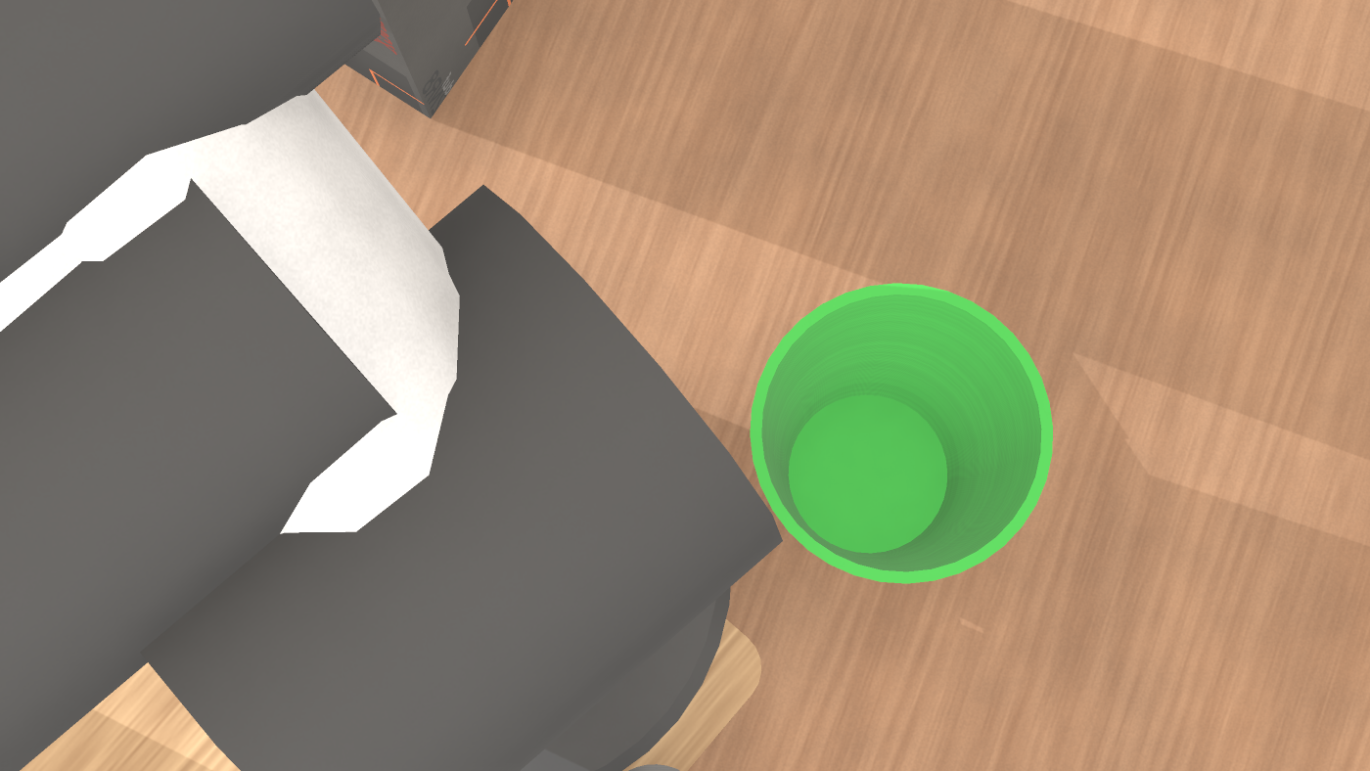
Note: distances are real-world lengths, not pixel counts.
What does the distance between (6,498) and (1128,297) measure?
0.371 metres

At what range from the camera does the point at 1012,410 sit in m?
0.528

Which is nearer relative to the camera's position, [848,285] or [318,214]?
[318,214]

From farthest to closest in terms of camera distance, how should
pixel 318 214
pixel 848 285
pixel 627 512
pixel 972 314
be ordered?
pixel 848 285, pixel 972 314, pixel 627 512, pixel 318 214

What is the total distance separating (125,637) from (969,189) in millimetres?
330

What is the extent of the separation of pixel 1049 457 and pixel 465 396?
6.97 inches

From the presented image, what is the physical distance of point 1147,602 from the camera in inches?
23.54

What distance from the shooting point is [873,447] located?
0.601 meters

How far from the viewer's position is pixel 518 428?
393mm

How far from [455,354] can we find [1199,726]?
0.985 ft

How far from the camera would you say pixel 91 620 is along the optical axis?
0.367 m

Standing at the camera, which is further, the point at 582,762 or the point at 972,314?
the point at 582,762

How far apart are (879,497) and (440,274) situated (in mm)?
233

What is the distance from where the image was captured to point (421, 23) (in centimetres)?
55.9

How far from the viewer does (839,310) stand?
51.2 cm

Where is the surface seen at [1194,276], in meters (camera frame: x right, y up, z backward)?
(0.159, 0.034, -0.614)

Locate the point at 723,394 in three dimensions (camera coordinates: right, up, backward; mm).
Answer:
(12, -3, -608)

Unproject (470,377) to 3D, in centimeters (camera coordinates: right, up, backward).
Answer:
(-4.3, 0.2, -39.4)

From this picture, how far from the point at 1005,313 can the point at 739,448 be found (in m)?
0.093

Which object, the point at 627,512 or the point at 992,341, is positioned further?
the point at 992,341

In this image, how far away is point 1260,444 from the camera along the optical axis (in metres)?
0.605

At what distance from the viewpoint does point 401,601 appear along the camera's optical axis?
1.275 ft

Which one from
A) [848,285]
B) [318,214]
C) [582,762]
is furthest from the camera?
[848,285]
